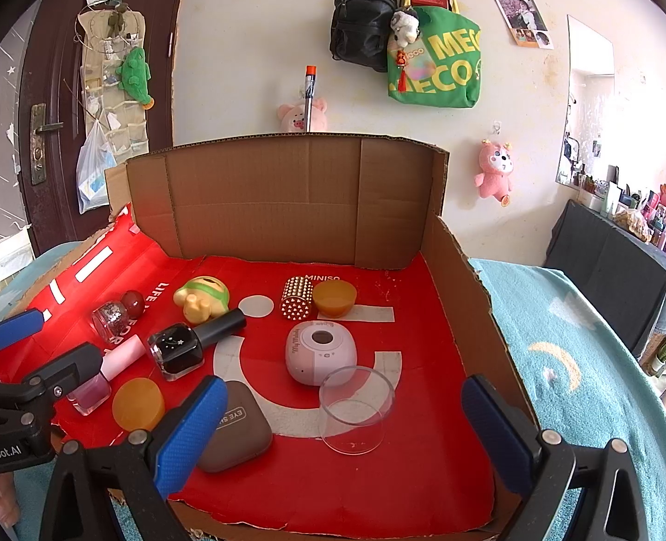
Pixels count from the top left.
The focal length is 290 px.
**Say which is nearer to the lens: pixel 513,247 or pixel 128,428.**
Pixel 128,428.

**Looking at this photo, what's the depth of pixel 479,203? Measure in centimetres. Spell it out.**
One hundred three centimetres.

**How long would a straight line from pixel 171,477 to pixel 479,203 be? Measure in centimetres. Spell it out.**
One hundred twenty-two centimetres.

